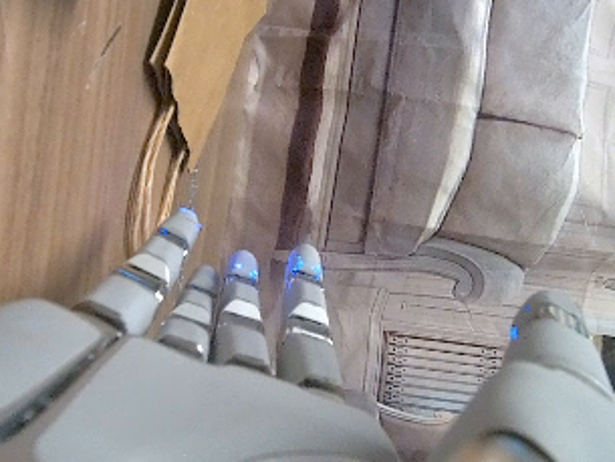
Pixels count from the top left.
Input: What is the depth value of the spot at pixel (x=420, y=111) in centimeters? Leave out the unit.
Output: 58.8
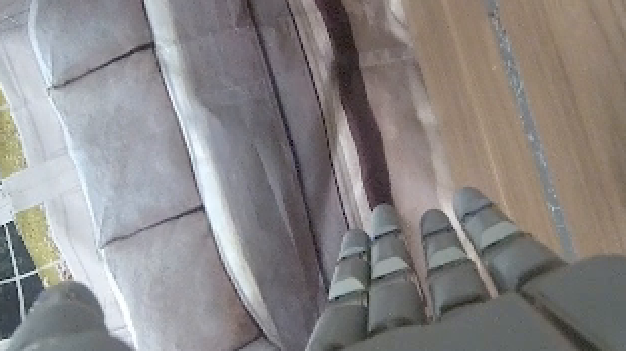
Input: What is the depth value of the spot at pixel (x=486, y=119) in centimeters? Leave out the unit.
Output: 36.8
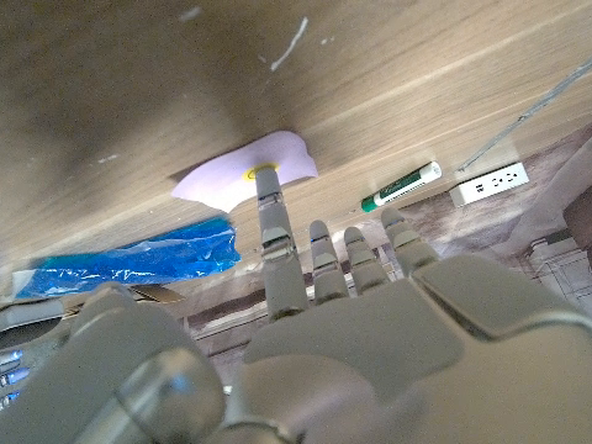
Input: What is the depth value of the spot at pixel (x=52, y=88) in centimeters? Leave out the unit.
Output: 7.6
